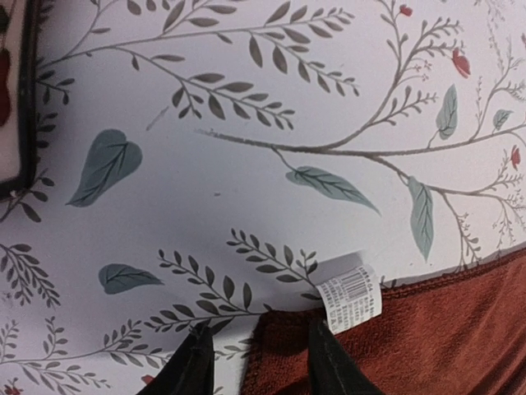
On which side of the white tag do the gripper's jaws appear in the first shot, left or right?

left

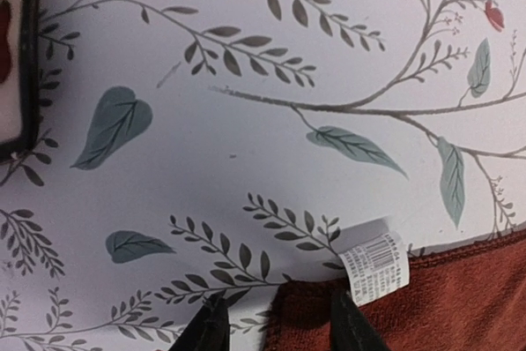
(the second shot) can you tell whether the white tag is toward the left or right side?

right

